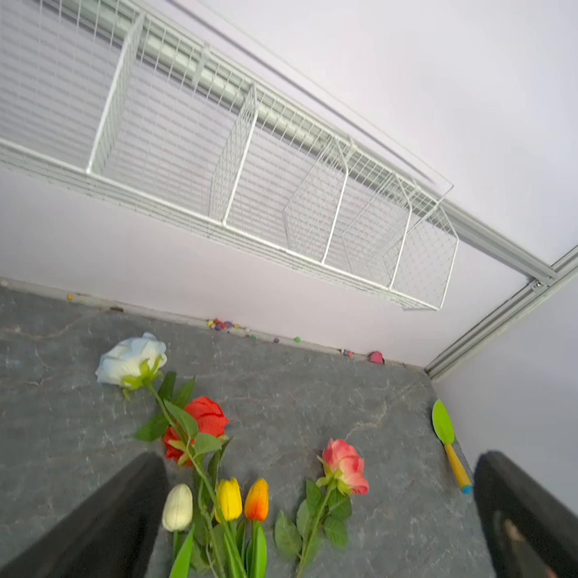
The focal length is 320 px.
Input: quick check: the red rose at 203,408 left or right of the tool tip
(1) left
(2) right
Output: 1
Input: What left-right and up-down translation of the end effector aligns it with the orange tulip at 257,498, leaving depth alone?
(1) 8 centimetres to the left, 35 centimetres up
(2) 8 centimetres to the right, 35 centimetres down
(3) 8 centimetres to the right, 35 centimetres up
(4) 8 centimetres to the left, 35 centimetres down
Output: 4
Input: The gripper tips — how far from the yellow tulip at 229,504?
(1) 40 centimetres
(2) 63 centimetres
(3) 100 centimetres
Output: 1
Input: Teleop check — nudging the hand 13 centimetres forward, would it still be short of the orange tulip at 257,498?
(1) No
(2) Yes
Output: 2
